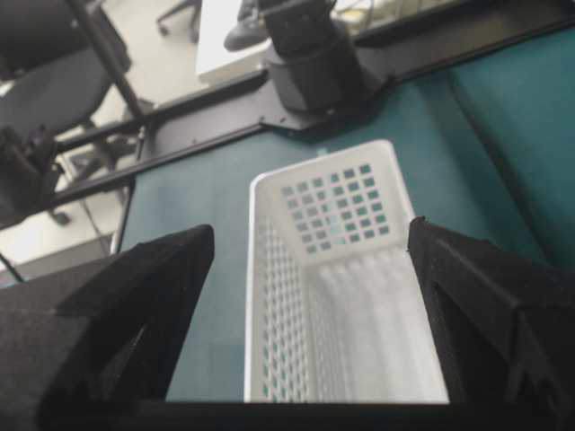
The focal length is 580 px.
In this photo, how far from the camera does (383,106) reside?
774 mm

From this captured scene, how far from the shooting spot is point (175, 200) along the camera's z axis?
770mm

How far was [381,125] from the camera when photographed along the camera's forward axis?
2.442 ft

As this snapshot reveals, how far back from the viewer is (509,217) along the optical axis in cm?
56.0

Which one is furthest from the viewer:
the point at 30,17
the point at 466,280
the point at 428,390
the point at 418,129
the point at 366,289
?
the point at 30,17

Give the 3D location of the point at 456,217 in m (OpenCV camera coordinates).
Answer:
(0.172, -0.006, 0.582)

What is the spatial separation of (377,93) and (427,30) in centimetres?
17.8

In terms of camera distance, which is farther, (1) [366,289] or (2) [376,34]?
(2) [376,34]

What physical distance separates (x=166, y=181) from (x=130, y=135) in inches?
10.12

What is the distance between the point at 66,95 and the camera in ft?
6.516

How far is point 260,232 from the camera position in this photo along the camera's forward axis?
0.512m

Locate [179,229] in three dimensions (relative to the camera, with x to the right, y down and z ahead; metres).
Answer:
(-0.129, 0.007, 0.720)

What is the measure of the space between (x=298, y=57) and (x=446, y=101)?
0.653 feet

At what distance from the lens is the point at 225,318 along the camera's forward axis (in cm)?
58.7

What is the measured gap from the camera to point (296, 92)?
791 millimetres

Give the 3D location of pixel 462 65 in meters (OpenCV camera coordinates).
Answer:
(0.240, -0.213, 0.786)

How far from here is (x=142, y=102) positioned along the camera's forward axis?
40.12 inches

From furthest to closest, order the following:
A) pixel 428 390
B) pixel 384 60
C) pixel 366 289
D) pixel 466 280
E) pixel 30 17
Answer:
pixel 30 17, pixel 384 60, pixel 366 289, pixel 428 390, pixel 466 280

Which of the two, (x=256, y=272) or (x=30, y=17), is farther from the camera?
(x=30, y=17)

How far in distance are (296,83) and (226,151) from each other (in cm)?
13.4

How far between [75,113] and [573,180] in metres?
1.623

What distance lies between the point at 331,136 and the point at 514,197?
0.263 m

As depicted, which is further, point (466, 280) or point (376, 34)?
point (376, 34)
